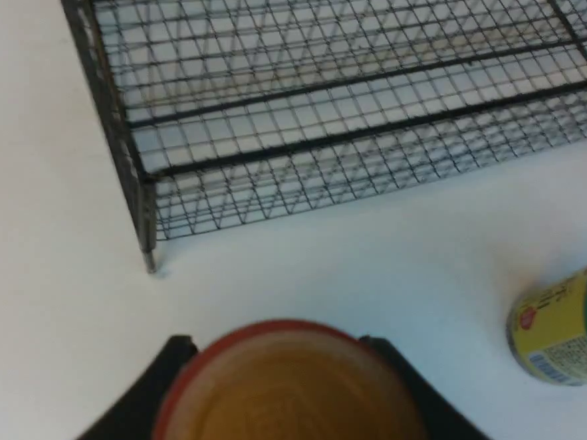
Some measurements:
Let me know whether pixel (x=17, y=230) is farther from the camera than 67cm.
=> No
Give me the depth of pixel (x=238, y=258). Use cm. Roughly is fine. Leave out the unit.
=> 34
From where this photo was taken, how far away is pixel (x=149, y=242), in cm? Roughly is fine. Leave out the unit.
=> 28
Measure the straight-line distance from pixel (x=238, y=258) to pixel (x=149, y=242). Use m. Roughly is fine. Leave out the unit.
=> 0.07
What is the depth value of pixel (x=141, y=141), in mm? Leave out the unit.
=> 352
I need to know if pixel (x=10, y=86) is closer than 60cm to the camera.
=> Yes
